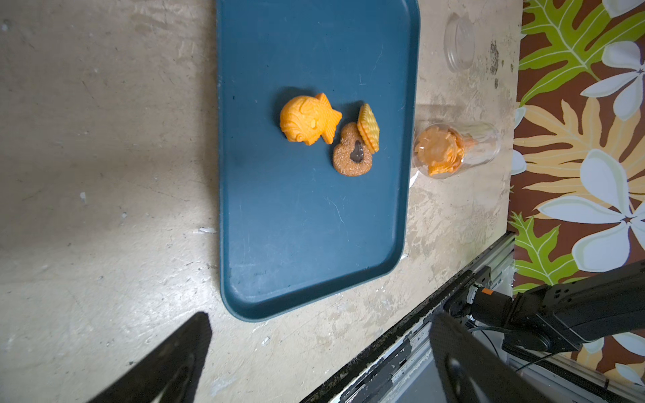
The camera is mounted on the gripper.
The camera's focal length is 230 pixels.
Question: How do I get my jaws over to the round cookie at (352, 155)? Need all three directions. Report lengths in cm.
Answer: Looks like 3.1 centimetres to the right, 2.4 centimetres up and 15.1 centimetres forward.

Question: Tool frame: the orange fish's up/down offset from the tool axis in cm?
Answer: Roughly 6.0 centimetres up.

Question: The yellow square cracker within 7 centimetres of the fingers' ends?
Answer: no

